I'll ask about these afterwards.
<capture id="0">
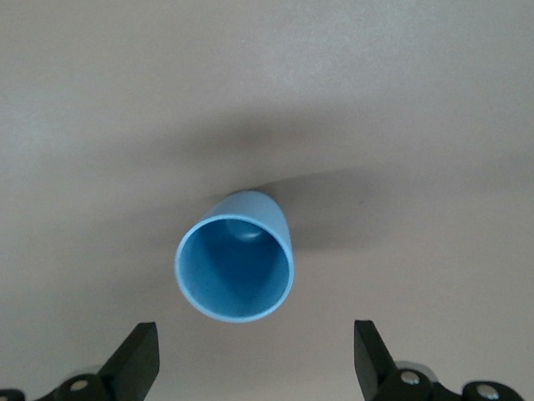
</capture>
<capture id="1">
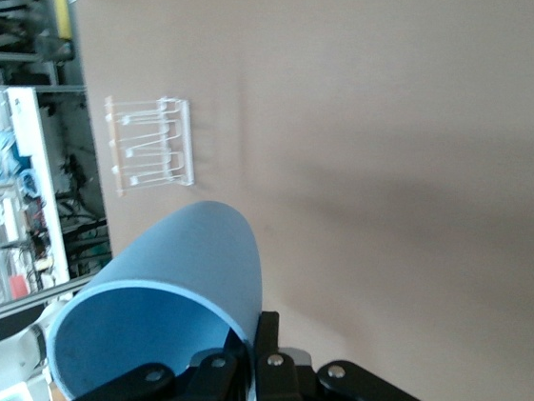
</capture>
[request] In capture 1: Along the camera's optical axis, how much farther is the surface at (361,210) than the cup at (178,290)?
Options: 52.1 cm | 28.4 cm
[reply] 52.1 cm
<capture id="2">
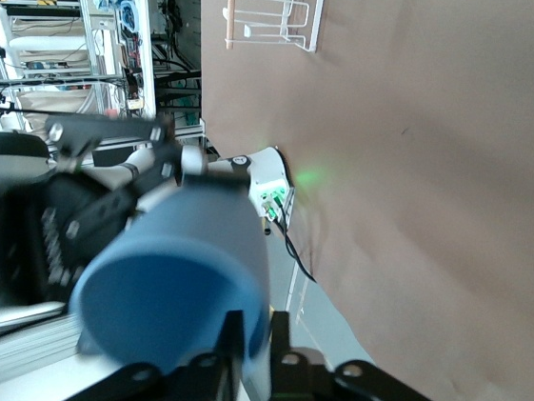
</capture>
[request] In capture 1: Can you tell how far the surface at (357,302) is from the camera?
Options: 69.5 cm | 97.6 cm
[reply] 69.5 cm
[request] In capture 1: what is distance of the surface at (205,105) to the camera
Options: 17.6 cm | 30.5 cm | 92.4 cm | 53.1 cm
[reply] 92.4 cm
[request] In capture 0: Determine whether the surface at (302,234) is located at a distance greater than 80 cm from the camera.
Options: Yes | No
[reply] No
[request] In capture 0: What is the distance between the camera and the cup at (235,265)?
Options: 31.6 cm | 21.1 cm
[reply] 31.6 cm
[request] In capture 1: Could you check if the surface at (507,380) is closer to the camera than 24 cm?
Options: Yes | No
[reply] No
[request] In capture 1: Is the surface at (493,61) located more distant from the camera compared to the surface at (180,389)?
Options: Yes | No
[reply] Yes
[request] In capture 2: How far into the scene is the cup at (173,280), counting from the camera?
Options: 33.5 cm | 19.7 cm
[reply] 19.7 cm
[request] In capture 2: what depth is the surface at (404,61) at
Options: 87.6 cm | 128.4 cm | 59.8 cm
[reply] 59.8 cm
